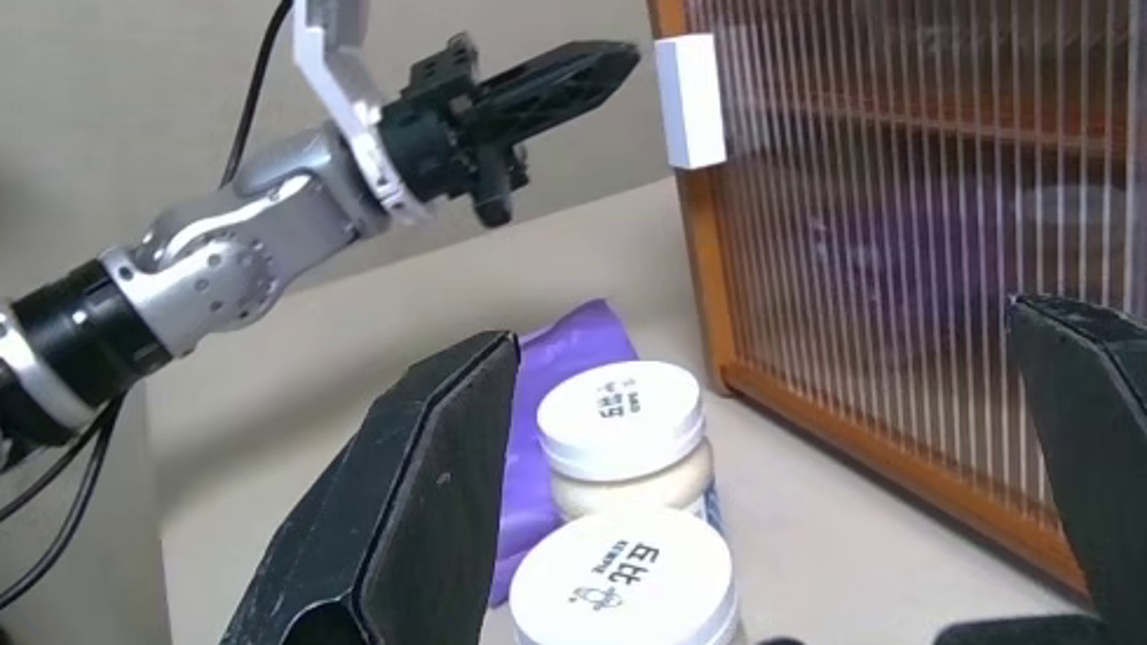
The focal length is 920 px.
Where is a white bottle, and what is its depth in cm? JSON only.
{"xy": [625, 442], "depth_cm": 26.9}
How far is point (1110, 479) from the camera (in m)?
0.082
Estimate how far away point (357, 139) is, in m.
0.378
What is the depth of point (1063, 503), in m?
0.095
